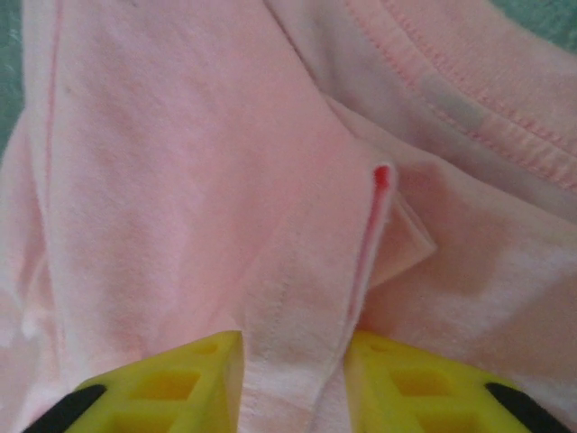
[request] What's the 3D distance the point at [505, 388] to the point at [183, 347] in inches? Tell me briefly.
[reply] Around 2.5 inches, point to point.
[request] Give the depth of the point at [183, 347] relative to the camera. Measure in inches. Answer in a sentence.
[reply] I'd say 3.1 inches.
[request] With the point at [375, 80] as zero, what's the depth of the point at [81, 161] in inches? Tell me briefly.
[reply] Approximately 1.1 inches.
[request] What distance is there between the point at [505, 226] and the point at [375, 80] in inches? Answer in a sentence.
[reply] That's roughly 1.8 inches.
[request] What distance separates the point at [87, 187] from the camera in inches? Tell me briefly.
[reply] 4.6 inches.
[request] distance from camera to the point at [505, 388] in inches? Tell me briefly.
[reply] About 2.4 inches from the camera.
[request] Guess how far the point at [505, 226] is from the lens. Measure in inches. Answer in a sentence.
[reply] Its depth is about 3.1 inches.
[request] What's the z-distance of the point at [444, 42] from the camera in inches? Tell me briefly.
[reply] Roughly 3.1 inches.
